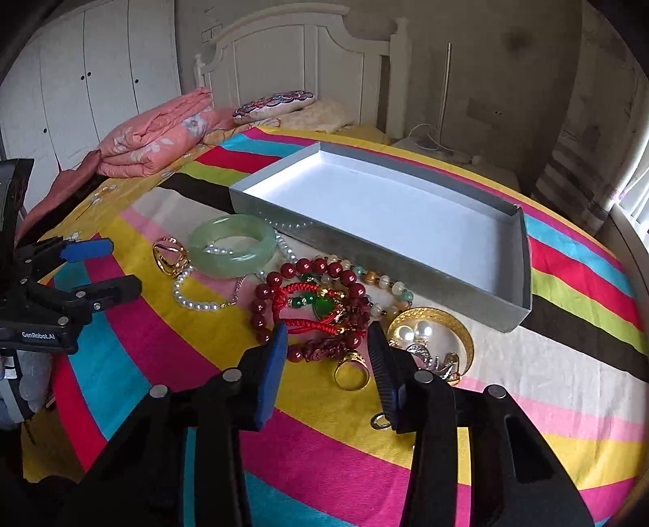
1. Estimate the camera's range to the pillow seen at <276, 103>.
Around 823 mm.
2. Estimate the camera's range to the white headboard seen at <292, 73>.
Around 982 mm.
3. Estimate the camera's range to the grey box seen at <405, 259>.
Around 166 mm.
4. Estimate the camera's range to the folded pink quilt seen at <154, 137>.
Around 750 mm.
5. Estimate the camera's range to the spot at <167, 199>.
Around 296 mm.
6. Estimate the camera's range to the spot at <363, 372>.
Around 141 mm.
